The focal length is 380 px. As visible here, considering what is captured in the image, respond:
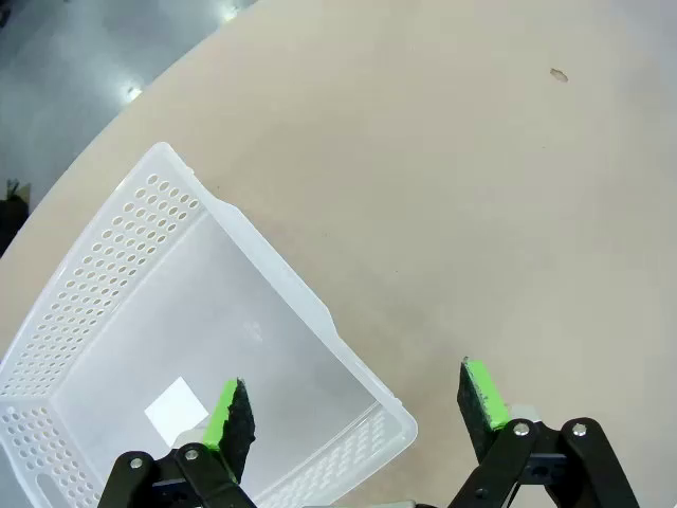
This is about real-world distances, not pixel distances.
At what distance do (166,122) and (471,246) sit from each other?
0.854 ft

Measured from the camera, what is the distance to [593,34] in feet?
0.80

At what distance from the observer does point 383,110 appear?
26.0cm

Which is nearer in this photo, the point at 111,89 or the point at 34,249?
the point at 34,249

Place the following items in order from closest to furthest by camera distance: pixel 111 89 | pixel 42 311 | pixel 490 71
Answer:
1. pixel 42 311
2. pixel 490 71
3. pixel 111 89

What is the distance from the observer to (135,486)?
74 mm

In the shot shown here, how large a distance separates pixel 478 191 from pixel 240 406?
200mm

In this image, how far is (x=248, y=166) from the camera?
27.0 cm

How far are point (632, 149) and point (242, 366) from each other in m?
0.33

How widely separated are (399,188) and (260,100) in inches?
5.10

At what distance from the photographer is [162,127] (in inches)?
11.38

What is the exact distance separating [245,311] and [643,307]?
286 millimetres

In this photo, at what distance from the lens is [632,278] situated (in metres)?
0.22

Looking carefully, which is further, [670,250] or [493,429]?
[670,250]

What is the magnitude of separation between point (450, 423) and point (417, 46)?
0.904 feet

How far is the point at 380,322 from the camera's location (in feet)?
0.79

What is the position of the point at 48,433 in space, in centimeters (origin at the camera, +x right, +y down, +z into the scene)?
(-26.3, 15.8, 24.9)

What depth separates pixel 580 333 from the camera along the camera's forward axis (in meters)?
0.22

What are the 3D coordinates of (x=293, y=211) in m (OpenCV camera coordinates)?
(-0.031, -0.033, 0.260)

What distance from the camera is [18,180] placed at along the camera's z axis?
1405 mm

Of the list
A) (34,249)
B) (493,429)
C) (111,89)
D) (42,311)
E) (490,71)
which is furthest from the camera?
(111,89)

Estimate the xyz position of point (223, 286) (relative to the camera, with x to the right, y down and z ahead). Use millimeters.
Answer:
(-80, 19, 261)

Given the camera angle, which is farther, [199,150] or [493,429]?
[199,150]
